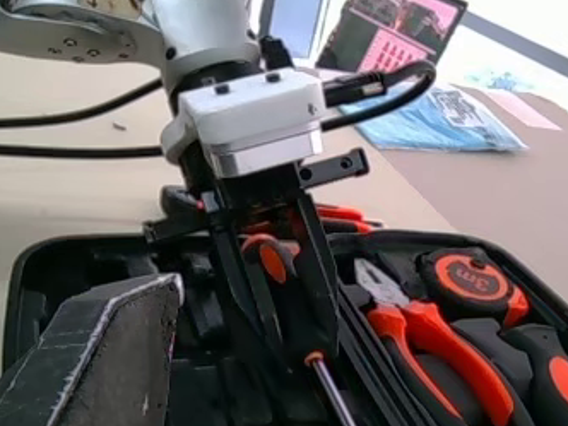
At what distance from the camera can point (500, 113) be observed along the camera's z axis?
2.764 feet

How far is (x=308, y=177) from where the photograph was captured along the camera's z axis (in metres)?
0.286

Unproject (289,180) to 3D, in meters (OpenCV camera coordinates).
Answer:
(0.003, -0.013, 0.279)

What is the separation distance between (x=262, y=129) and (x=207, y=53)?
0.055 meters

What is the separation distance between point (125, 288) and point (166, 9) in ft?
0.757

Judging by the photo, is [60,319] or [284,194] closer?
[60,319]

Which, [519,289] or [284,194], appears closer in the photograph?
[284,194]

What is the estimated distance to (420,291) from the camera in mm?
373

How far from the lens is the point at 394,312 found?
0.338m

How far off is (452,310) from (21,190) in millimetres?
265

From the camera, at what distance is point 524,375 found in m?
0.315

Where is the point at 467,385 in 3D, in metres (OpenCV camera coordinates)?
(0.087, 0.082, 0.311)

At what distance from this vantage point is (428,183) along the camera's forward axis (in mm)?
592

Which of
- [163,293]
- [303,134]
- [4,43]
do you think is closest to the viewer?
[163,293]

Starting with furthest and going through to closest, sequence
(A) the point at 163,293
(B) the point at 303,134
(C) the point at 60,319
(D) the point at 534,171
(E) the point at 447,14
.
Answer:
(E) the point at 447,14 > (D) the point at 534,171 > (B) the point at 303,134 > (A) the point at 163,293 > (C) the point at 60,319

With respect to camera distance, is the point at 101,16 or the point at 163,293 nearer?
the point at 163,293

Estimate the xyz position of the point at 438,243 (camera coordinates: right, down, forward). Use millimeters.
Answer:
(98, 19, 424)

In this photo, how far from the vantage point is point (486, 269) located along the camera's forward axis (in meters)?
0.402

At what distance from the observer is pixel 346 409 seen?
27.0 centimetres

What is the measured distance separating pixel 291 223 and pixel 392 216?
0.767ft

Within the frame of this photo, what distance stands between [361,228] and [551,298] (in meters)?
0.133

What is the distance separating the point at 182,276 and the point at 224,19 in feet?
0.403

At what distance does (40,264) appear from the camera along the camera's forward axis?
0.316m
